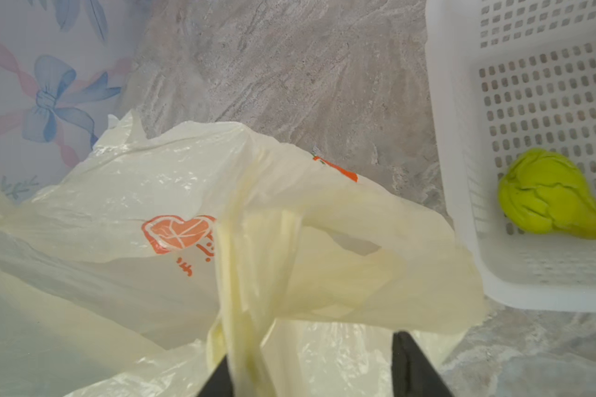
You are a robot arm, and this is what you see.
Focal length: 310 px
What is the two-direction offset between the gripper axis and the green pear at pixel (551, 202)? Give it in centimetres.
17.9 to the right and 4.6 down
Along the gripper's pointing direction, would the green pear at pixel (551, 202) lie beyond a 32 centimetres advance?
no
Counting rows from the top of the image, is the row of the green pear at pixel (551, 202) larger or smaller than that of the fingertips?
smaller
